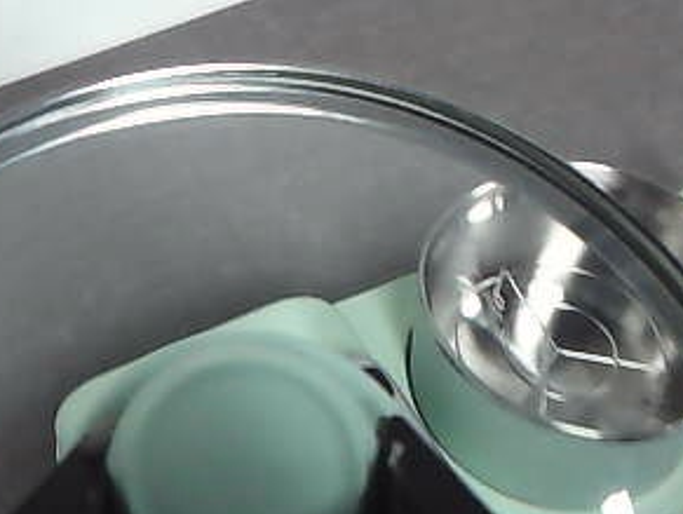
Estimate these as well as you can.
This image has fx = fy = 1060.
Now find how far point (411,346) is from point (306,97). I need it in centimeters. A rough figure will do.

39 cm.

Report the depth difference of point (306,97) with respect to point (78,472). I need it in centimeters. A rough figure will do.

8 cm.

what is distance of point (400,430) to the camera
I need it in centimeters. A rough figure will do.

12 cm.

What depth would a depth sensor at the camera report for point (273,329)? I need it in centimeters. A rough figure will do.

57 cm.

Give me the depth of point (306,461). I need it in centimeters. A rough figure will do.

11 cm.

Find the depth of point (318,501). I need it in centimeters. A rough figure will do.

11 cm.

